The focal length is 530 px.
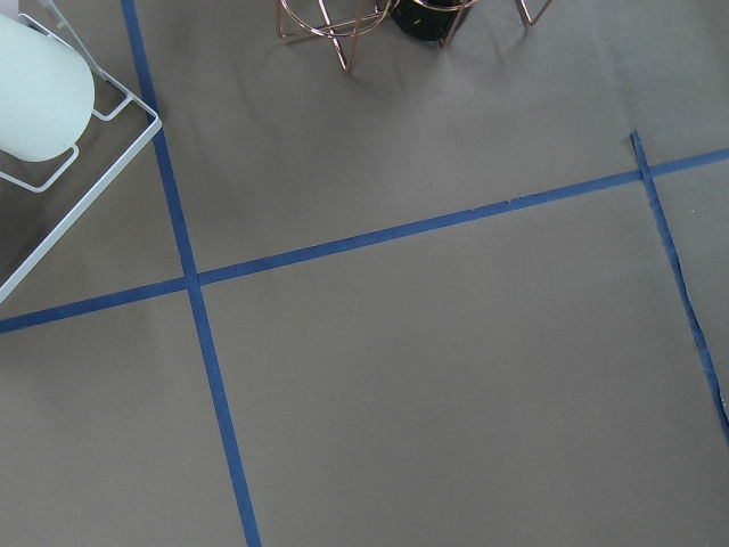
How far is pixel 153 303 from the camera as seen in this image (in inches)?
15.82

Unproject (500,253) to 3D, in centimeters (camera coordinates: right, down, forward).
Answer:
(11.4, -1.9, 44.5)

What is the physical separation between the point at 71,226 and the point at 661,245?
488mm

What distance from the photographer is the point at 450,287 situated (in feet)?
1.430

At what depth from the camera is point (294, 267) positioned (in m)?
0.420

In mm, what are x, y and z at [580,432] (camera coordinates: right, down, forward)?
(177, 128, 435)

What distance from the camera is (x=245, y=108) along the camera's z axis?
0.431 m

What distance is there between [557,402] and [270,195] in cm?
28.9

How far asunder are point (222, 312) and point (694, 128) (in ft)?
1.481

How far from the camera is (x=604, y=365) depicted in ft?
1.462

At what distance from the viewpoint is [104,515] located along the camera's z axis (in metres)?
0.379

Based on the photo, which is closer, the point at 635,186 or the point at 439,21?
the point at 439,21

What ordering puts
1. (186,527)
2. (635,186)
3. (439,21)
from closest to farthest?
(186,527) < (439,21) < (635,186)

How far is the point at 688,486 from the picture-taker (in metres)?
0.442

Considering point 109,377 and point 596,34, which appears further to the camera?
point 596,34

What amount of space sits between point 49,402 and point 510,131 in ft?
1.391

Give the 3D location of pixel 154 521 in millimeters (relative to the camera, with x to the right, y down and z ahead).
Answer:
(-153, 177, 383)

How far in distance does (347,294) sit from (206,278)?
11.0cm

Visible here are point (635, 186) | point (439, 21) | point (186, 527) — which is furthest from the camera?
point (635, 186)

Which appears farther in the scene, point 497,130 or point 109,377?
point 497,130

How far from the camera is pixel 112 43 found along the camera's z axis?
0.422 m

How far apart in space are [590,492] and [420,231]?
253mm

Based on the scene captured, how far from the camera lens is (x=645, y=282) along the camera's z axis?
18.12 inches
